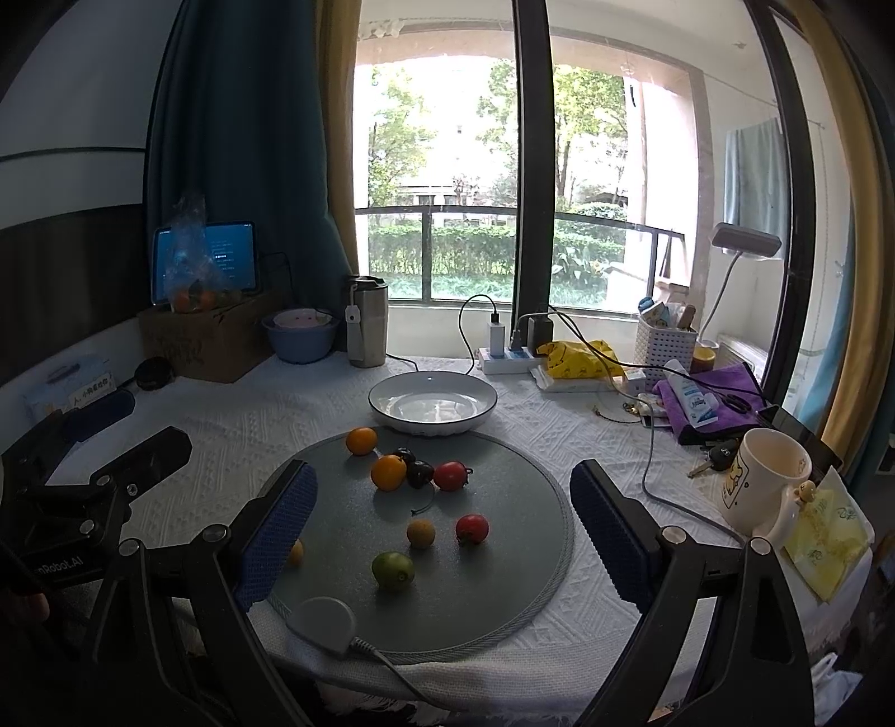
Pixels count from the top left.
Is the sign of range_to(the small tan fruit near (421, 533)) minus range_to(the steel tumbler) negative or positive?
negative

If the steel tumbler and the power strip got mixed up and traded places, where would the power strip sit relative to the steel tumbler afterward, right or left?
left

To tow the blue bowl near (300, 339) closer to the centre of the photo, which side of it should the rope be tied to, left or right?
right

